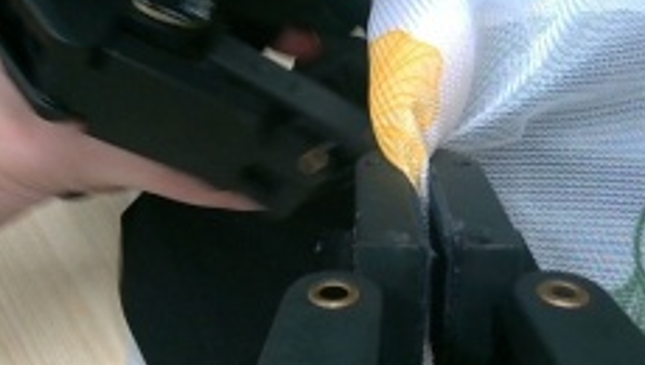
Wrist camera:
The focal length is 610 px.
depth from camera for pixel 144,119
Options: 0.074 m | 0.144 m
0.144 m
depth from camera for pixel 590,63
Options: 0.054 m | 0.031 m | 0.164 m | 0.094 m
0.164 m
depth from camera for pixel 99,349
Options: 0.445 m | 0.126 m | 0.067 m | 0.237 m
0.237 m
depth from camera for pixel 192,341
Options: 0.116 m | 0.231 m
0.231 m
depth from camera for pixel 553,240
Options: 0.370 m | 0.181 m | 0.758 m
0.181 m
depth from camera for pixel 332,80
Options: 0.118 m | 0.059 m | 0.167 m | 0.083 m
0.167 m
